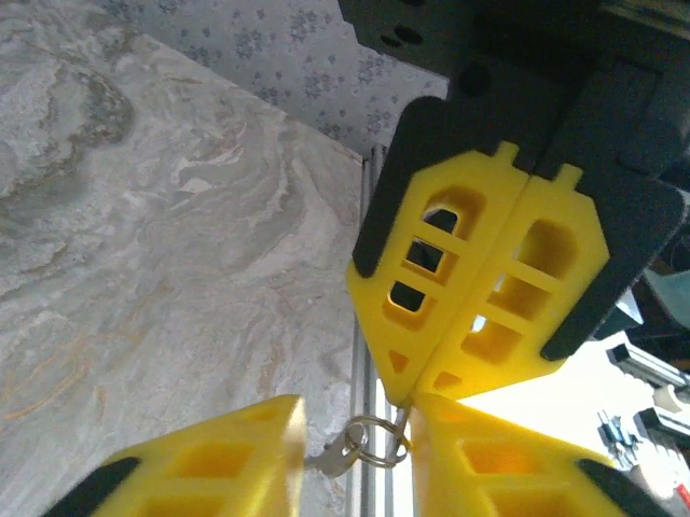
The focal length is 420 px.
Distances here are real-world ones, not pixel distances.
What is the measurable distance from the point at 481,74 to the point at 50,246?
0.36 meters

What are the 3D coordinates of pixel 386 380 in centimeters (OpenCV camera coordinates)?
(0.8, 2.8, 9.9)

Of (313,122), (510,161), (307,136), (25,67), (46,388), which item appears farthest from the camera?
(313,122)

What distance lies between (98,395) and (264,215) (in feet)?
0.81

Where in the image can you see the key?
[334, 460]

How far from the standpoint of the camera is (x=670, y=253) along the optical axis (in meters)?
3.20

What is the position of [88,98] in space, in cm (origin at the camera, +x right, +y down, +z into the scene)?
(-27.0, -16.6, 43.3)

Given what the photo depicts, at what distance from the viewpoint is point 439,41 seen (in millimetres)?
87

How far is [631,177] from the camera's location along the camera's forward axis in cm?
7.1

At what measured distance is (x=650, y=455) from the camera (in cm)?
62.1

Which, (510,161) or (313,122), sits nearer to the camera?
(510,161)

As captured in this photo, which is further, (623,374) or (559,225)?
(623,374)

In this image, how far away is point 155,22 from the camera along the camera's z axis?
1.976 feet

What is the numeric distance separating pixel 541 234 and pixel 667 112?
0.094 feet

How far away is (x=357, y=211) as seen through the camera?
1.883 ft

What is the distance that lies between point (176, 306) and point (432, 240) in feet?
1.04

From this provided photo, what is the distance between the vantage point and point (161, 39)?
0.62m

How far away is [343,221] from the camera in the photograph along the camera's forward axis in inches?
21.43
